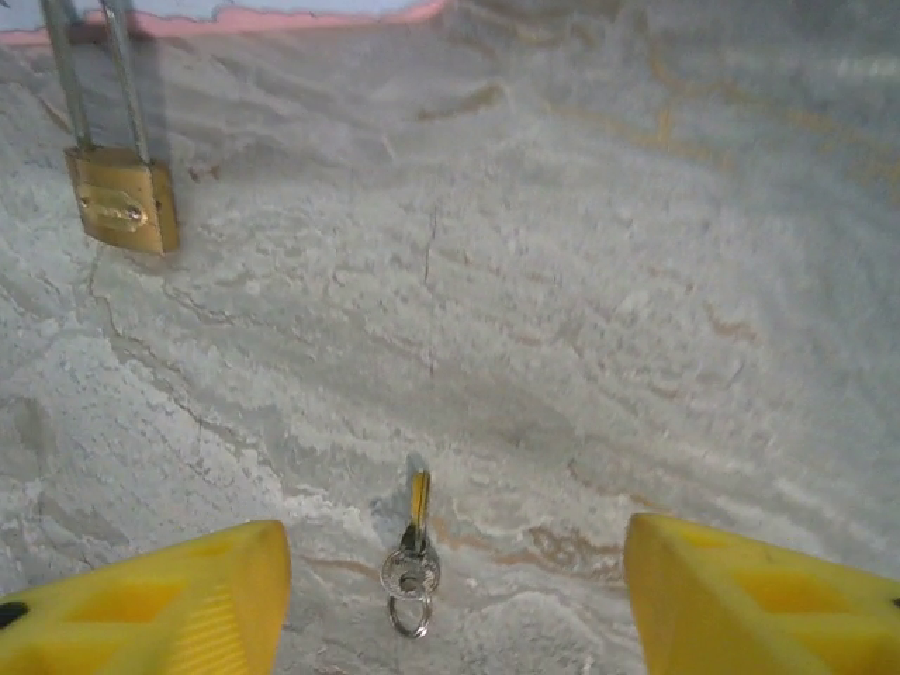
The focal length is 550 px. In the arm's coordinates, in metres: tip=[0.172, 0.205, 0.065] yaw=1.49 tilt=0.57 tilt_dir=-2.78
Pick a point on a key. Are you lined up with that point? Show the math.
Key: pixel (412, 542)
Spot straight below the gripper: (509, 487)
Offset right in the picture ≈ -0.026 m
Offset up in the picture ≈ -0.015 m
Picture right, in the arm's axes = (cos(yaw), sin(yaw)) = (cos(1.49), sin(1.49)) = (0.081, 0.997)
Picture up, in the arm's axes = (-sin(yaw), cos(yaw)) = (-0.997, 0.081)
Move = offset right * picture right + offset up * picture up = -0.026 * (0.081, 0.997) + (-0.015) * (-0.997, 0.081) = (0.013, -0.027) m
Goal = tip + move = (0.172, 0.205) + (0.013, -0.027) = (0.185, 0.178) m
Distance to move = sqrt(0.013^2 + (-0.027)^2) = 0.030 m
Lined up (within 0.02 m)? 0.030 >= 0.02, so no
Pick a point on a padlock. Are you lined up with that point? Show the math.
Padlock: pixel (124, 197)
Spot straight below the gripper: (509, 487)
Offset right in the picture ≈ -0.102 m
Offset up in the picture ≈ 0.081 m
Picture right, in the arm's axes = (cos(yaw), sin(yaw)) = (cos(1.49), sin(1.49)) = (0.081, 0.997)
Picture up, in the arm's axes = (-sin(yaw), cos(yaw)) = (-0.997, 0.081)
Move = offset right * picture right + offset up * picture up = -0.102 * (0.081, 0.997) + 0.081 * (-0.997, 0.081) = (-0.089, -0.095) m
Goal = tip + move = (0.172, 0.205) + (-0.089, -0.095) = (0.083, 0.110) m
Distance to move = sqrt((-0.089)^2 + (-0.095)^2) = 0.130 m
Lined up (within 0.02 m)? 0.130 >= 0.02, so no
